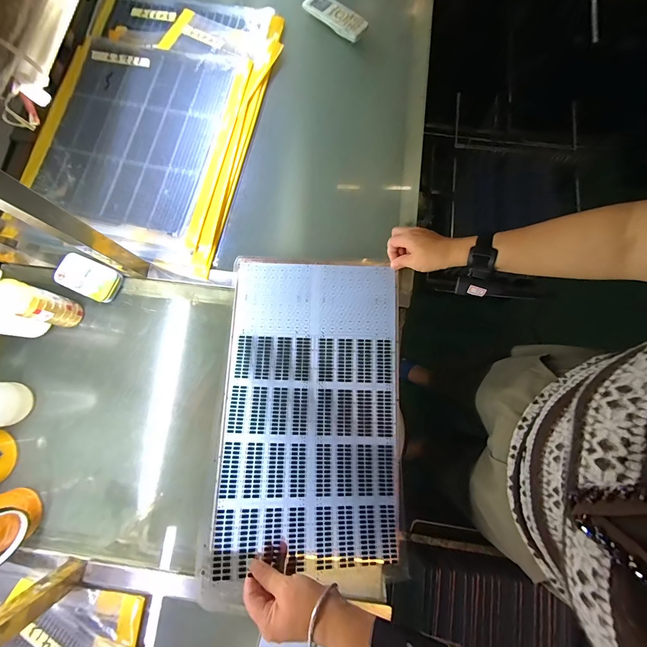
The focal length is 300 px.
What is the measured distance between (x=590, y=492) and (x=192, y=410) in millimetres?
516

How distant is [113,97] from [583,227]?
850 mm

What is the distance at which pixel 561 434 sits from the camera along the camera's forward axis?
30.9 centimetres

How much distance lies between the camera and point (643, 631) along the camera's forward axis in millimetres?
160

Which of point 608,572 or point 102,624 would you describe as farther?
point 102,624

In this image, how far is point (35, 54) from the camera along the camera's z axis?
32.4 cm

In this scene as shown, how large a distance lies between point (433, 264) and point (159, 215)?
1.668 feet

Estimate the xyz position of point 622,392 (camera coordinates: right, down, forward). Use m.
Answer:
(0.201, 0.046, 0.204)

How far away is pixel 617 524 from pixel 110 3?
44.43 inches

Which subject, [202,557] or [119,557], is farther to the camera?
[119,557]

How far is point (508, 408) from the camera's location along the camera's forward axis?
1.423ft

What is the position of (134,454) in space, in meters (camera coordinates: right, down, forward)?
(-0.318, 0.221, 0.510)

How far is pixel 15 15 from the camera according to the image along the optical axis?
31.0cm

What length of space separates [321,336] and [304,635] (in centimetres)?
37.9

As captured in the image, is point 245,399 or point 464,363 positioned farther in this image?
point 464,363

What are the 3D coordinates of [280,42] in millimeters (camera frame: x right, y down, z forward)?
(-92, -593, 642)

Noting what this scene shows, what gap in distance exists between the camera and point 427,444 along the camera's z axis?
0.921 m

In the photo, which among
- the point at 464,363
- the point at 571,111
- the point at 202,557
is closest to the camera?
the point at 202,557

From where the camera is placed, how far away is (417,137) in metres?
0.614

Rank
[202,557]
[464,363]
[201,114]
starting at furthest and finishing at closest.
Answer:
[464,363]
[201,114]
[202,557]

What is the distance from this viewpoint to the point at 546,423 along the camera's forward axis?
33.4cm

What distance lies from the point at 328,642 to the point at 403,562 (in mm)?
168

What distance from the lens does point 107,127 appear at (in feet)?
1.978
